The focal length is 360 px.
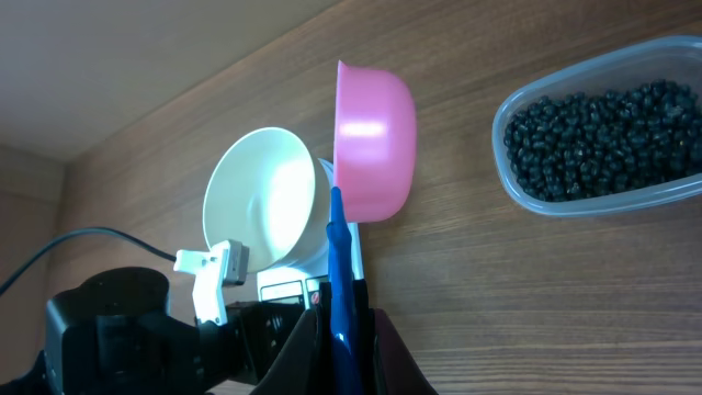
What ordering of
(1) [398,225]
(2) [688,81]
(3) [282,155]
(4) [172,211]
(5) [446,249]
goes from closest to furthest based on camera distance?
(2) [688,81], (5) [446,249], (1) [398,225], (3) [282,155], (4) [172,211]

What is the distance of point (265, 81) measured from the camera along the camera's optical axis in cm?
59.1

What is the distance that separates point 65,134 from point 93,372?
0.797 meters

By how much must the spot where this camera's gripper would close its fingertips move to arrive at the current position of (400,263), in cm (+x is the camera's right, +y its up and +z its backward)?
(6.0, -4.0, -30.4)

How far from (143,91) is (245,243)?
463 mm

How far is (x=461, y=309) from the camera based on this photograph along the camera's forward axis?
0.356 meters

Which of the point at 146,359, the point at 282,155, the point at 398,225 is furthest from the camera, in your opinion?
the point at 282,155

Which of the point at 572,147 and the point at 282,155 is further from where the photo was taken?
the point at 282,155

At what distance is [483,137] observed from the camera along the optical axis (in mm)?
385

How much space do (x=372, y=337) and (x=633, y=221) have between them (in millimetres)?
328

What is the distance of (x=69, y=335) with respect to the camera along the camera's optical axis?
214 mm

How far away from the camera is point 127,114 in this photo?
0.763 metres

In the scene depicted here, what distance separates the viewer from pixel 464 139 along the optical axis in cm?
39.5

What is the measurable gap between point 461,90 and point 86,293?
40.1cm

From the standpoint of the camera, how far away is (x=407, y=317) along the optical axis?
0.381m

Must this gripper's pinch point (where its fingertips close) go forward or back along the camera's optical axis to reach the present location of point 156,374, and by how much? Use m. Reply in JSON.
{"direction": "forward", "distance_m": 0.165}

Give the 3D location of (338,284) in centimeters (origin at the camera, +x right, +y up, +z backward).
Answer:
(-0.2, -2.1, -8.4)

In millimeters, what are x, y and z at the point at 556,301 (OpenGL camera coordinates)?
(188, -94, -317)

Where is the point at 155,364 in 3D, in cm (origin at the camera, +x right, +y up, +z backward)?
(-14.0, -12.3, -25.7)

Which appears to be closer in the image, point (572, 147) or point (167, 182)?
point (572, 147)

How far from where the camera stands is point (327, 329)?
82 mm

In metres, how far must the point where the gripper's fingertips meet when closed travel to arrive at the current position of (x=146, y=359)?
0.224

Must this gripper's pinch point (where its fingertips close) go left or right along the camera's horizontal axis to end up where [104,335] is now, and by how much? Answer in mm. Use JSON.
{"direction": "left", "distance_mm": 155}

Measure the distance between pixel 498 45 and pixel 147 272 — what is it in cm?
41.9

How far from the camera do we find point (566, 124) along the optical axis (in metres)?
0.295

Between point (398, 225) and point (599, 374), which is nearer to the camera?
point (599, 374)

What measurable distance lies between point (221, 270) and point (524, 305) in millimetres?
283
